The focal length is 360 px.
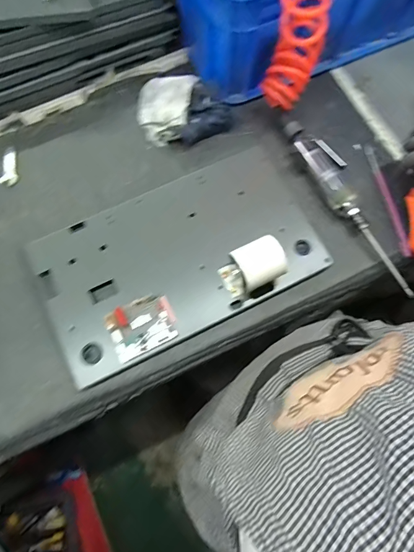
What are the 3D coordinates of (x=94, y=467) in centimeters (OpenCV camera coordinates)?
(-33.8, 57.4, 108.7)

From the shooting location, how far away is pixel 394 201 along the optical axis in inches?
23.32

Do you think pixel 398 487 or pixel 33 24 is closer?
pixel 398 487

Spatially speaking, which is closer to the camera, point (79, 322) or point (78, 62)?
point (79, 322)

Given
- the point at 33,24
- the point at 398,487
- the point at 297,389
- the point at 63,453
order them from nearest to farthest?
1. the point at 398,487
2. the point at 297,389
3. the point at 33,24
4. the point at 63,453

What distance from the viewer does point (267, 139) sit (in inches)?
24.65

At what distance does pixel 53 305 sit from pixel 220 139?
1.306ft

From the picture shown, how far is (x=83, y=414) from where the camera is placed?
1.663 feet

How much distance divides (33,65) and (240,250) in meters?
0.493

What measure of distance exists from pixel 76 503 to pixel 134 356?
2.035 ft

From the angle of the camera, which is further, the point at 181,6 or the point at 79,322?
the point at 181,6

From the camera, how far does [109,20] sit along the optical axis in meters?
0.611

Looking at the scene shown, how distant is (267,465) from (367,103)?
67.2 centimetres

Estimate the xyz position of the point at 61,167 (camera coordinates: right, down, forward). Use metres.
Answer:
(-0.242, -0.180, 0.599)

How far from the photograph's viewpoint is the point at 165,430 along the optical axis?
1294 millimetres

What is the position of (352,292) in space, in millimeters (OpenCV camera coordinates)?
(230, 26, 570)

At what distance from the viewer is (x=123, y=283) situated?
1.808 ft

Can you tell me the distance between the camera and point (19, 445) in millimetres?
494

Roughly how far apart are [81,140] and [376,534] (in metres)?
0.639

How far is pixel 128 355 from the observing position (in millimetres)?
513

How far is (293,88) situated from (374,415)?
52.2 centimetres

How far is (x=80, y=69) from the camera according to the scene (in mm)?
652

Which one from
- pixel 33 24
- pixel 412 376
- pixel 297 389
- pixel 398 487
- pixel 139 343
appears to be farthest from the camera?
pixel 33 24
